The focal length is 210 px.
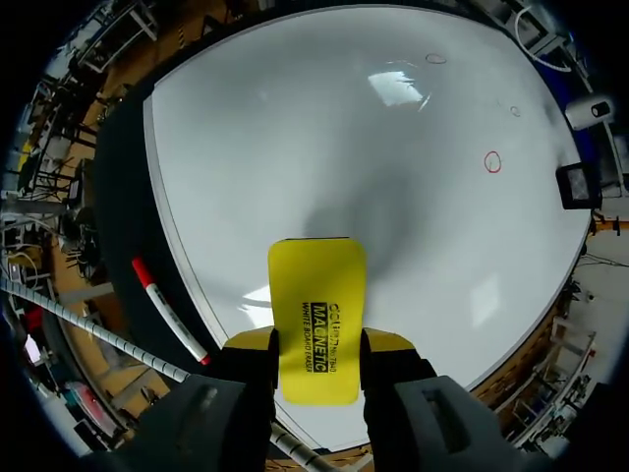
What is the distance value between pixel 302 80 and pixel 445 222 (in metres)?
0.20

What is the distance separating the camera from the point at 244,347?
7.8 cm

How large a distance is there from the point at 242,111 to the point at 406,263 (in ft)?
0.69

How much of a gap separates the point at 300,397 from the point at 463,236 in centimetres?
19.3

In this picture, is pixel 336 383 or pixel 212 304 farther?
pixel 212 304

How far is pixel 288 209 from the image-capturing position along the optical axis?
0.548 ft

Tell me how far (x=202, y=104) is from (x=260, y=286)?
20.2cm

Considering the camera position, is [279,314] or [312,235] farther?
[312,235]

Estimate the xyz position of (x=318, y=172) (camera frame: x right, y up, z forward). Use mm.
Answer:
(-1, 56, 166)

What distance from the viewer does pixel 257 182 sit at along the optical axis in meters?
0.17

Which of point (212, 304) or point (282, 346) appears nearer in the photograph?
point (282, 346)

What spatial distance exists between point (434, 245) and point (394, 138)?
0.342ft

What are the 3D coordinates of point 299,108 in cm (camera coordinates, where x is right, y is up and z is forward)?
(-1.9, 12.2, 16.3)

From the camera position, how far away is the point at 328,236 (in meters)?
0.17

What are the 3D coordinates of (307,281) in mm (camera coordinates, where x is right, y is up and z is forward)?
(-6, -19, 93)

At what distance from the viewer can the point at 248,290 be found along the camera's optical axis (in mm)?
170

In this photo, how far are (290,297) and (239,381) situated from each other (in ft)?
0.15

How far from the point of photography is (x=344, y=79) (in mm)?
161

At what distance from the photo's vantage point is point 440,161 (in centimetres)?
16.4

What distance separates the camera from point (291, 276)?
0.307ft

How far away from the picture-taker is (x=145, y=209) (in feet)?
0.56
